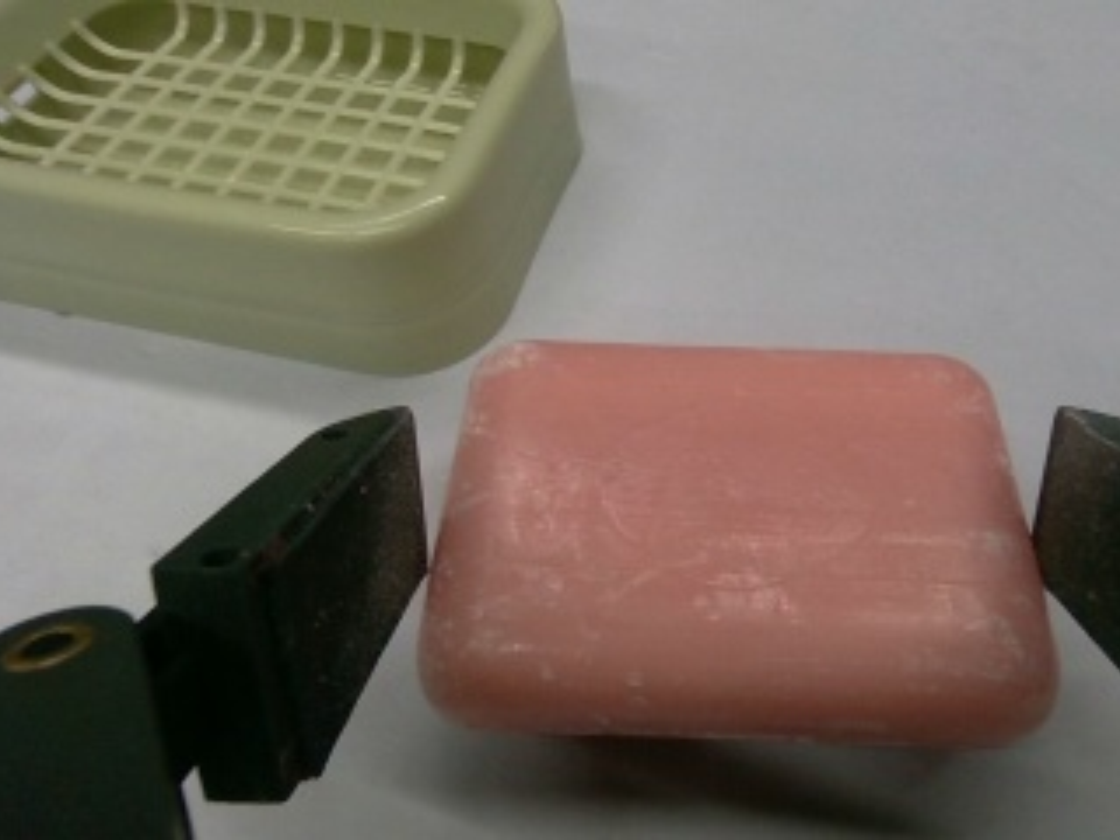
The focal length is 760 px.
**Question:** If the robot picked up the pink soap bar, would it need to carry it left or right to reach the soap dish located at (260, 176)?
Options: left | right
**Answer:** left

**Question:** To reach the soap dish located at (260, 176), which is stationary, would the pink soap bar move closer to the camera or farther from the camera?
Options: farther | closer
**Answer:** farther

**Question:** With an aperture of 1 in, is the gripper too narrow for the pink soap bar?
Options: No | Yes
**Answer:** Yes

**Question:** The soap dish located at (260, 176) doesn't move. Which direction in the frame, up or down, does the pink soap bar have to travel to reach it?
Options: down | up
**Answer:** up

